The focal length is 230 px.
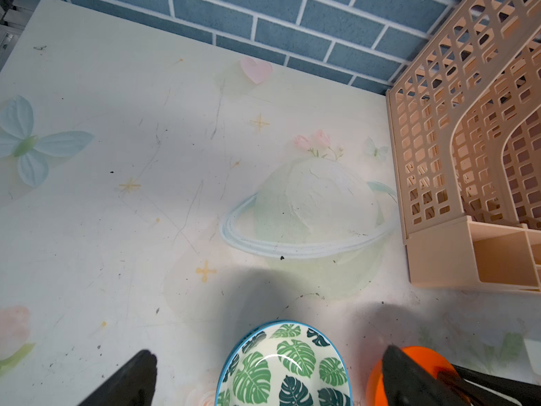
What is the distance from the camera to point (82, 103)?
1.004 feet

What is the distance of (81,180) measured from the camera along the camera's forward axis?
0.275 meters

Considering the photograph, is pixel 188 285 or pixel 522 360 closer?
pixel 188 285

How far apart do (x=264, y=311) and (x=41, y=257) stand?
246 millimetres

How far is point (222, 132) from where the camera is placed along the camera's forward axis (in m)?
0.338

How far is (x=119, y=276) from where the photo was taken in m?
0.251

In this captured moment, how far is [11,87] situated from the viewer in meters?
0.293

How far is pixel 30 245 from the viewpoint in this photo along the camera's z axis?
243mm

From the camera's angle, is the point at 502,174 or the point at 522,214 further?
the point at 522,214

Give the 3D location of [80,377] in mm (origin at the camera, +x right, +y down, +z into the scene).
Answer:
(-184, 158, 217)

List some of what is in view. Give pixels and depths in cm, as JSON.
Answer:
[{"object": "leaf bowls", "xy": [285, 371], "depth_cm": 23.7}]

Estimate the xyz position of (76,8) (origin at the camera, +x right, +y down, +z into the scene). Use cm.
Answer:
(-28.1, -26.2, 35.0)

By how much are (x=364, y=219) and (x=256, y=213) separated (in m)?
0.161

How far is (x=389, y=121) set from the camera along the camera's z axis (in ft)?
1.375

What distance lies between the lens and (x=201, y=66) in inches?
14.39

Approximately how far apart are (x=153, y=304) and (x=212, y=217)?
0.111m

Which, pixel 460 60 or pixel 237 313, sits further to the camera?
pixel 460 60

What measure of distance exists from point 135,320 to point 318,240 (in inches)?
9.10
